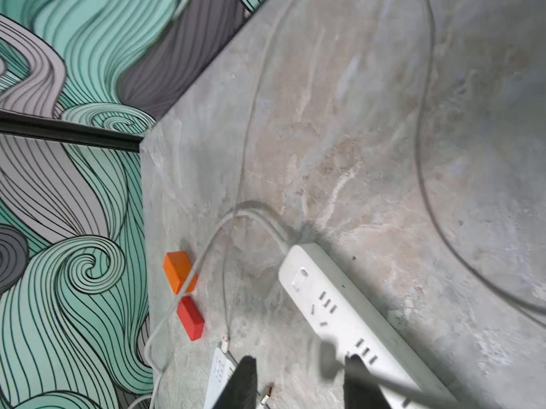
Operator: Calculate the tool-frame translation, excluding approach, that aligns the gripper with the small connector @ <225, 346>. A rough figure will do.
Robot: The alignment correction needed for the small connector @ <225, 346> in gripper coordinates is 9cm to the left and 20cm down.
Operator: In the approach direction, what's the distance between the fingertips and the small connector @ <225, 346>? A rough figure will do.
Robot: Depth-wise, along the approach, the small connector @ <225, 346> lies in front of the fingers by 17cm.
